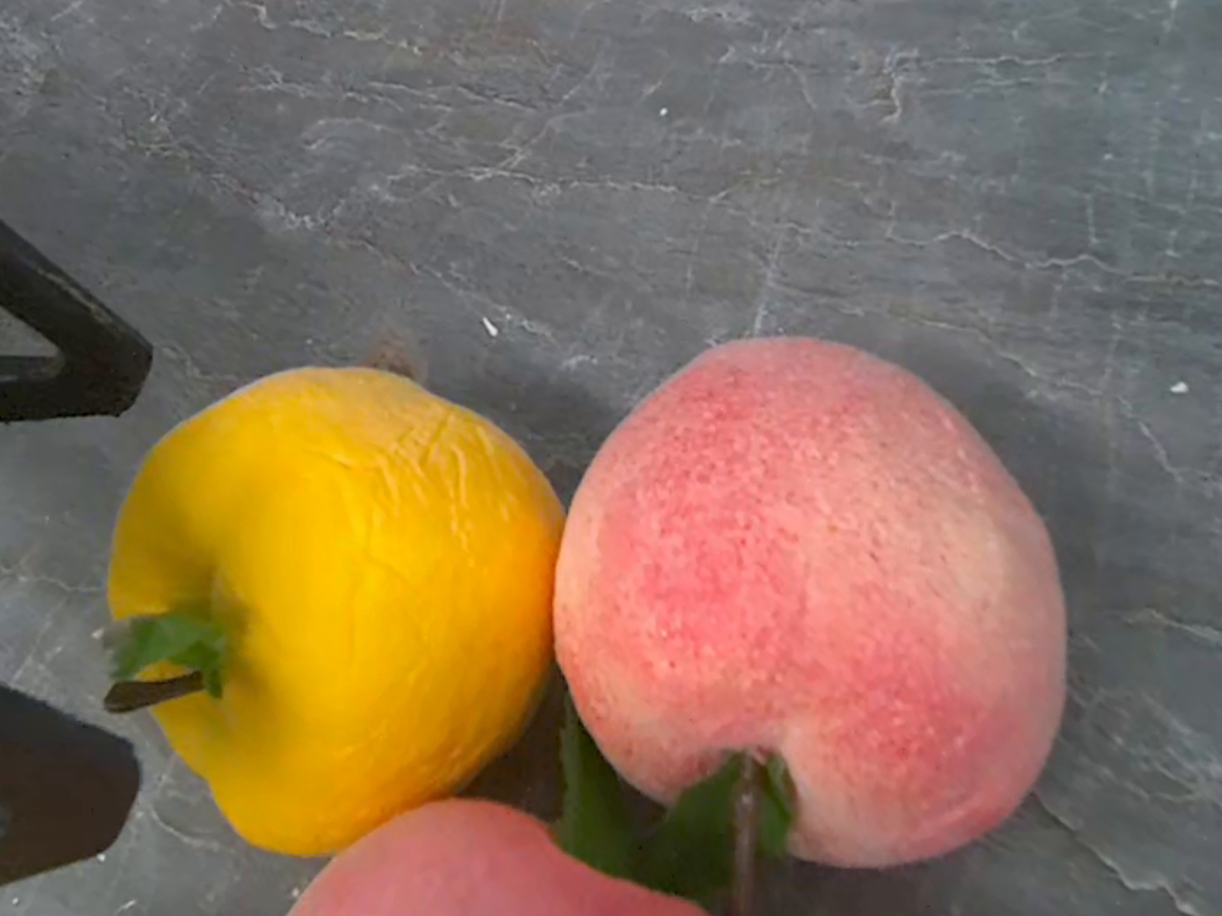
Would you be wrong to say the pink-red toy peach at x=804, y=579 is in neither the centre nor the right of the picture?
yes
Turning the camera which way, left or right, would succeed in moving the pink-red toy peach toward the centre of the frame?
right
